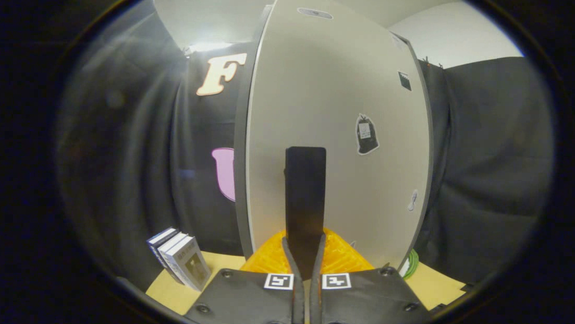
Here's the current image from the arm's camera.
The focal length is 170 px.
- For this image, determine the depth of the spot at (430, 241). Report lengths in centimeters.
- 70.3cm.
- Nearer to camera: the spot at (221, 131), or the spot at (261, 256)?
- The spot at (261, 256).
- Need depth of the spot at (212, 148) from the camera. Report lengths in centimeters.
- 70.7cm.
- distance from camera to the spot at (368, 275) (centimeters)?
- 6.0cm.
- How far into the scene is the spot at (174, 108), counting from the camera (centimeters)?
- 68.8cm.
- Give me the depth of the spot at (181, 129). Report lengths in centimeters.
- 70.2cm.
